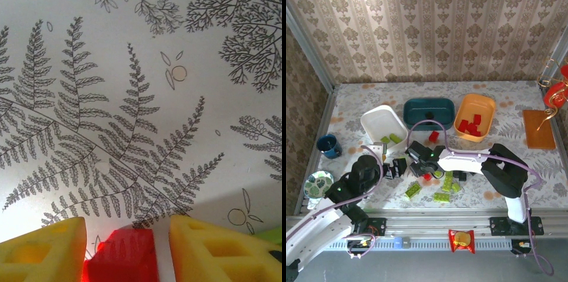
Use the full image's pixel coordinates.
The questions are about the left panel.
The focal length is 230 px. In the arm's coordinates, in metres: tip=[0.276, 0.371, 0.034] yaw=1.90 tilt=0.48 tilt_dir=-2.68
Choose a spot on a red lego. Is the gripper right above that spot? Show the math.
Red lego: at (120, 258)
Where the gripper would land: (130, 214)
Gap right in the picture: about -0.002 m
Gap up in the picture: about -0.009 m
Picture right, in the arm's axes = (cos(yaw), sin(yaw)) = (cos(1.90), sin(1.90)) = (-0.323, 0.946)
Picture up, in the arm's axes = (-sin(yaw), cos(yaw)) = (-0.946, -0.323)
Move = gap right * picture right + gap up * picture up = -0.002 * (-0.323, 0.946) + (-0.009) * (-0.946, -0.323) = (0.009, 0.001) m
New position = tip + move = (0.276, 0.371) + (0.009, 0.001) = (0.285, 0.372) m
Distance to move = sqrt(0.009^2 + 0.001^2) = 0.009 m
Lined up (within 0.02 m)? 0.009 < 0.02, so yes
